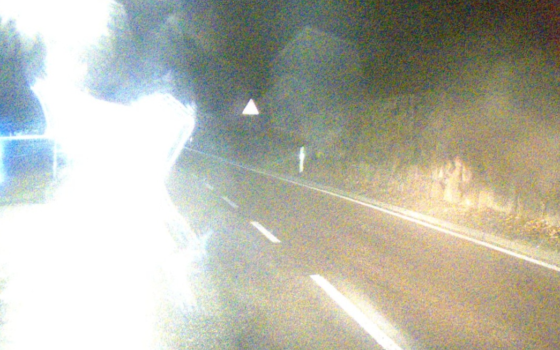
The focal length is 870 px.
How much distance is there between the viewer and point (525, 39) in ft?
81.9

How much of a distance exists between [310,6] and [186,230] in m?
35.1

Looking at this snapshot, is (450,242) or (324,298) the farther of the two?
(450,242)

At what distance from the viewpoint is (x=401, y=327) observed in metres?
7.24

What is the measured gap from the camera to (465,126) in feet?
59.6

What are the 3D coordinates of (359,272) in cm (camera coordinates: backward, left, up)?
(-1012, -91, -106)

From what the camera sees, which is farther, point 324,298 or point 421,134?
point 421,134

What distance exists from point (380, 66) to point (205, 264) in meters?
27.9

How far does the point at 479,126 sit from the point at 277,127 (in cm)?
2838

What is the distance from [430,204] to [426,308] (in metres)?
10.2

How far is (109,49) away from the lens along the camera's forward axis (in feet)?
85.8

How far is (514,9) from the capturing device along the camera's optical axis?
24868mm

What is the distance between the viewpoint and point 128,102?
2653 cm

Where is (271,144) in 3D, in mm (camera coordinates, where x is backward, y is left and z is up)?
(-45373, 414, 1486)

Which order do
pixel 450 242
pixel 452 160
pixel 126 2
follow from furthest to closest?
pixel 126 2 > pixel 452 160 > pixel 450 242

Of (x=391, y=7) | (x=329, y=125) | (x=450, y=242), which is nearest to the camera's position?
(x=450, y=242)

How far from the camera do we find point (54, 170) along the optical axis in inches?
1030

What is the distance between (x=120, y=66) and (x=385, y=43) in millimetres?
17824

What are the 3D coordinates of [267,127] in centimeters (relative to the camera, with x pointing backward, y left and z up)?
(-4535, 69, 235)

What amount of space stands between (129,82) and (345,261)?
17.0 metres

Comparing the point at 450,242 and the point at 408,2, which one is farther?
the point at 408,2

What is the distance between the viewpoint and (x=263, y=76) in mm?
45153

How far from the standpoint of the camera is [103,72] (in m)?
26.4
